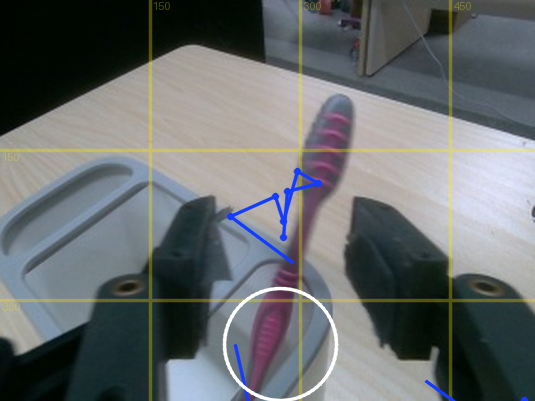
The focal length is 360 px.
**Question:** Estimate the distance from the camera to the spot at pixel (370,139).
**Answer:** 14.0 in

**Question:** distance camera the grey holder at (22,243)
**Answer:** 6.2 in

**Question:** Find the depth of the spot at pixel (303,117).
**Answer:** 15.5 in

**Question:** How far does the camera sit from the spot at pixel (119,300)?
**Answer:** 2.6 in

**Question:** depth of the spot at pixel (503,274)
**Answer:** 9.6 in

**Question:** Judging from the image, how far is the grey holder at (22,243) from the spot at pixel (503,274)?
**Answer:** 11.0 in

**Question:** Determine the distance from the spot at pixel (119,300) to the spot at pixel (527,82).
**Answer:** 73.4 in

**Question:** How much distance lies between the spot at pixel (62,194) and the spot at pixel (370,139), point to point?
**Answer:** 10.8 in

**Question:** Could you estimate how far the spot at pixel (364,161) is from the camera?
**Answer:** 13.1 in

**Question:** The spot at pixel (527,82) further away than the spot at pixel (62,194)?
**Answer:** yes

